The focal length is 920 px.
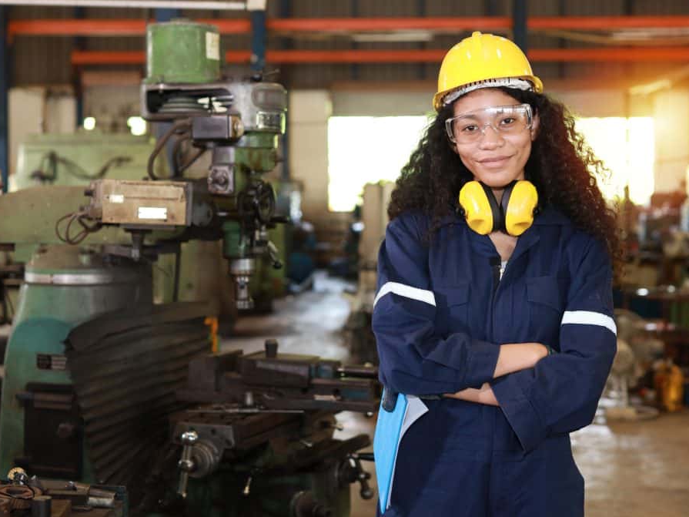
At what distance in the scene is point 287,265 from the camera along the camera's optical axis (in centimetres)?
981

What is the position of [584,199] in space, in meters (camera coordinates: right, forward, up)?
(0.40, 1.52, 0.10)

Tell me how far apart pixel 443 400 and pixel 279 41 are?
34.9 ft

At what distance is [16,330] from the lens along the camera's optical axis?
2477mm

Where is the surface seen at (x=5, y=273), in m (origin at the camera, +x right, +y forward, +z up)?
(-1.13, 3.06, -0.05)

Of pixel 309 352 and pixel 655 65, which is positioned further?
pixel 655 65

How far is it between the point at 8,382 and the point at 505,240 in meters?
1.59

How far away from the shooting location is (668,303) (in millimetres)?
5265

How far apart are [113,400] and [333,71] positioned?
10068 millimetres

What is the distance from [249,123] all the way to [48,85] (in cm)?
964

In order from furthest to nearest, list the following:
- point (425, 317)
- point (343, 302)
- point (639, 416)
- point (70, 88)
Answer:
1. point (70, 88)
2. point (343, 302)
3. point (639, 416)
4. point (425, 317)

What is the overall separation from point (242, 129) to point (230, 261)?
375mm

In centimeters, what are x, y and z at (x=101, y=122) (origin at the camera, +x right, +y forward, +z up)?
(-208, 786, 116)

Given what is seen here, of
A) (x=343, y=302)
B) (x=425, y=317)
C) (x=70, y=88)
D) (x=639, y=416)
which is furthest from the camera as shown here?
(x=70, y=88)

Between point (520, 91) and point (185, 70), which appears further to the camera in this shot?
point (185, 70)

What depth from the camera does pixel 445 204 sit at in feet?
4.87

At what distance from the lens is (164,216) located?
2348 millimetres

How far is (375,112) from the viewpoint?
12026 mm

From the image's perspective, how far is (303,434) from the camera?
2382 mm

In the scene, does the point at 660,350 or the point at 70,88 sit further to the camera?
the point at 70,88

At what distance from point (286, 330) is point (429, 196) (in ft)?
19.1

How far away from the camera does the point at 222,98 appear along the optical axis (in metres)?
2.56

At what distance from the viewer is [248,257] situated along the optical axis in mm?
2546
